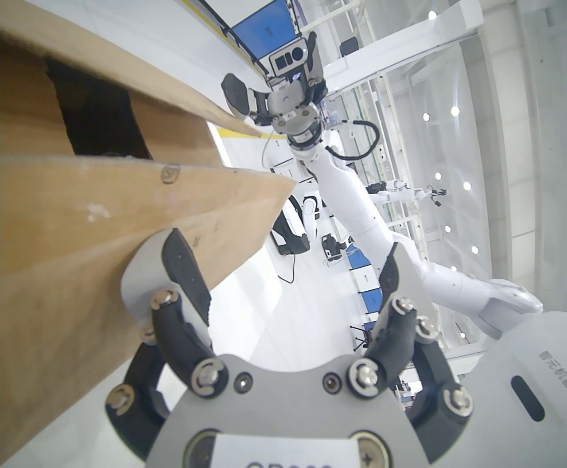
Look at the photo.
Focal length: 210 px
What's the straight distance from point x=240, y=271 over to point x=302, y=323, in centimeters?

210.6

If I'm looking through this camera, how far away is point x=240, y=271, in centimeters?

55.6

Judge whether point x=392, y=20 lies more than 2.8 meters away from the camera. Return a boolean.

True

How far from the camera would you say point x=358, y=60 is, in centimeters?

521.5

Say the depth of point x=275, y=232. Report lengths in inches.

93.7

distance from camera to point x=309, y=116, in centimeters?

30.9

